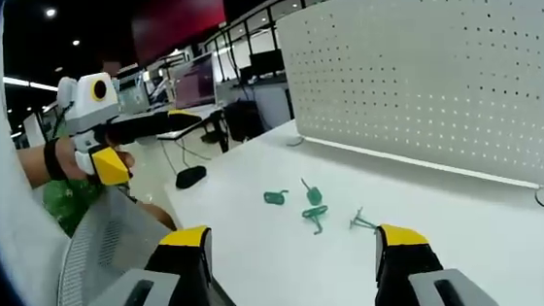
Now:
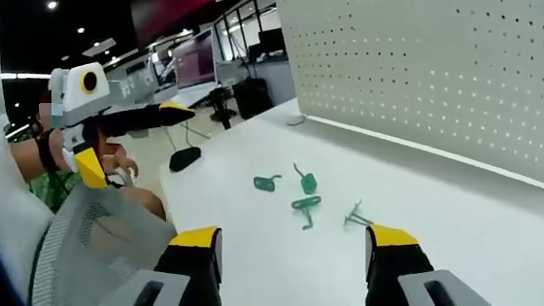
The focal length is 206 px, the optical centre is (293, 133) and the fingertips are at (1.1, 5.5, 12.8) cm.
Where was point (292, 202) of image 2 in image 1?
[303, 212]
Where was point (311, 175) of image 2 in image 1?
[316, 188]
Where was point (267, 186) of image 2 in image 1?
[277, 199]
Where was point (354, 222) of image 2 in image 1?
[358, 225]
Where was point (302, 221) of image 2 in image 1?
[312, 227]
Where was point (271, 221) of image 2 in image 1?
[284, 230]
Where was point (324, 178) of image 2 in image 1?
[329, 190]
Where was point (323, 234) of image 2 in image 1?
[331, 237]
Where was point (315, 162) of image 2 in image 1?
[318, 177]
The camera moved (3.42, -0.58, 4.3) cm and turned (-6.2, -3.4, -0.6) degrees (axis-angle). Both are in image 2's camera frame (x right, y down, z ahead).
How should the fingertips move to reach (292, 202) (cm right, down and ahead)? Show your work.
In image 1: (303, 212)
Lens distortion: small
With the camera's turn undone = (303, 212) rotated by (6.2, 3.4, 0.6) degrees = (314, 188)
Disparity in x = 314 - 292 = 22 px
Pixels from centre = 314 - 293 = 21 px
Depth = (focal length × move right - pixels from centre × move ahead) / disparity = (206 × 3.42 - 21 × 4.3) / 22 = (704.52 - 90.3) / 22 = 614.22 / 22 = 27.9 cm
Right of the camera ≈ -0.1 cm
Down from the camera ≈ 9.8 cm
Offset = (right, down, depth) - fingertips = (-0.1, 9.8, 27.9) - (1.1, 5.5, 12.8) = (-1.2, 4.3, 15.1) cm
If I closed now, would that point be between the fingertips? no
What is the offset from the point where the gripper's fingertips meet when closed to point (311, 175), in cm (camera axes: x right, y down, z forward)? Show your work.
In image 1: (316, 188)
Lens distortion: small
With the camera's turn undone = (316, 188) rotated by (6.2, 3.4, 0.6) degrees = (327, 165)
Disparity in x = 327 - 311 = 16 px
Pixels from centre = 327 - 293 = 34 px
Depth = (focal length × move right - pixels from centre × move ahead) / disparity = (206 × 3.42 - 34 × 4.3) / 16 = (704.52 - 146.2) / 16 = 558.32 / 16 = 34.9 cm
Right of the camera ≈ 3.0 cm
Down from the camera ≈ 7.3 cm
Offset = (right, down, depth) - fingertips = (3.0, 7.3, 34.9) - (1.1, 5.5, 12.8) = (1.9, 1.8, 22.1) cm
If I closed now, would that point be between the fingertips? no
